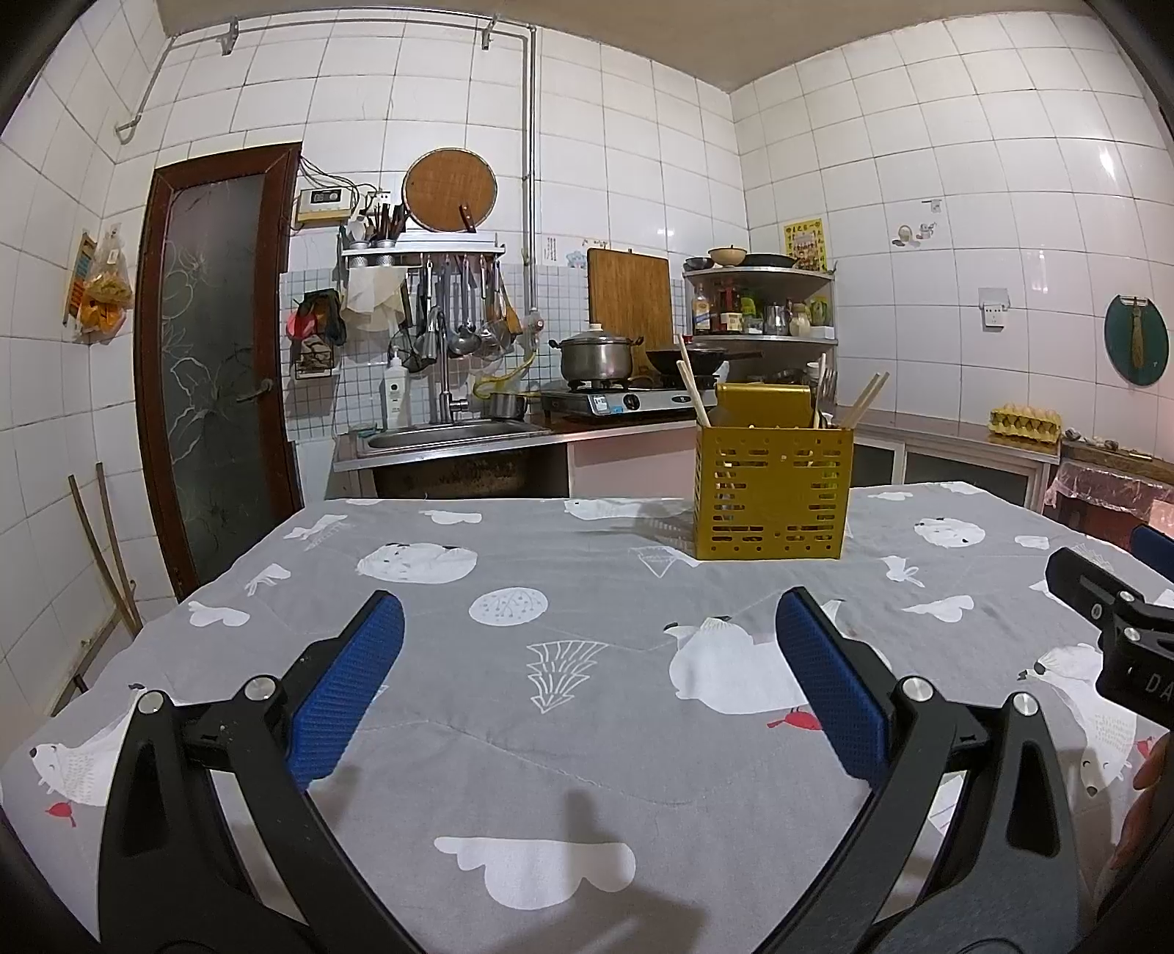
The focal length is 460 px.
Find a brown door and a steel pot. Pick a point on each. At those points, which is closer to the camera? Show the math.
Brown door: at (213, 360), depth ≈ 116.1 cm
Steel pot: at (595, 357), depth ≈ 144.6 cm
Depths: 116.1 < 144.6
Answer: brown door
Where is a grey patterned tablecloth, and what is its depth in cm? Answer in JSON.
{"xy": [514, 705], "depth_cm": 23.2}
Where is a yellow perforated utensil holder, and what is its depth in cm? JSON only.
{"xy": [773, 494], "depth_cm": 40.0}
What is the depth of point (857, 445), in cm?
137.1
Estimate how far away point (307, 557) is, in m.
0.403
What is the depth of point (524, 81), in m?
1.458
